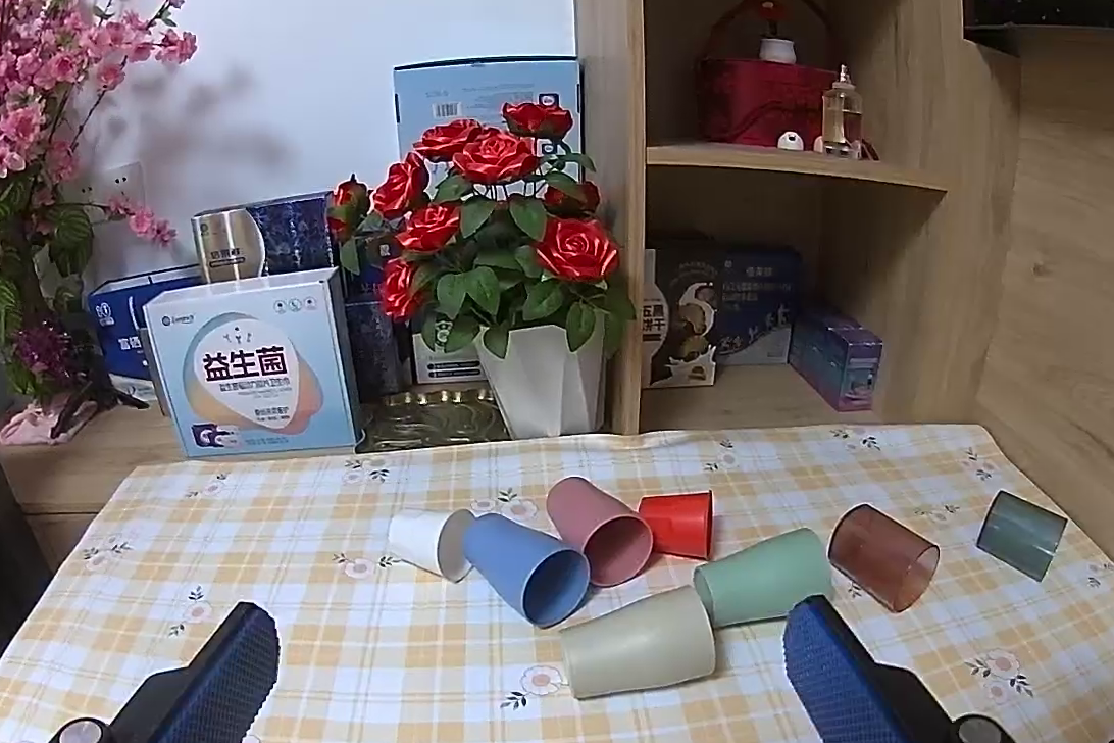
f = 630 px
Sweeping a sheet leftward across the whole view, which ends up covered first: the white cup at pixel x=426, y=539 or the red cup at pixel x=681, y=521?
=> the red cup
If the photo is rotated 180 degrees, on which side of the red cup at pixel x=681, y=521 does the white cup at pixel x=426, y=539 appear, left or right?
=> right
Which side of the mint green cup at pixel x=772, y=576, left or right as the camera sees it, would you poke so that it slides closer to the blue cup at pixel x=528, y=566?
=> right
If this shot were printed on clear film and looked at from the front, would the blue cup at pixel x=528, y=566 appear on the right or left of the mint green cup at pixel x=772, y=576?
=> left
